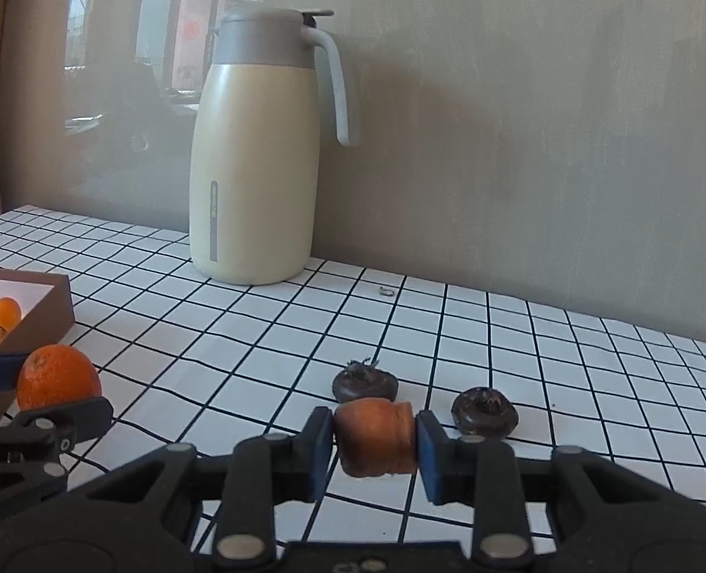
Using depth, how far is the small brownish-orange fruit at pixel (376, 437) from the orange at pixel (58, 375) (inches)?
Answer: Approx. 5.3 inches
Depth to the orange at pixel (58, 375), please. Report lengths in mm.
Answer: Approx. 157 millimetres
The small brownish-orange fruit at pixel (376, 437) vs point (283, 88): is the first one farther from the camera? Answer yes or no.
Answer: No
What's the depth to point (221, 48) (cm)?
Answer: Approx. 37.4 centimetres
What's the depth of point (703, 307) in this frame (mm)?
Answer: Approx. 445 millimetres
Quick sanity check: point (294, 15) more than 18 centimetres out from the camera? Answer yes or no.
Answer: Yes
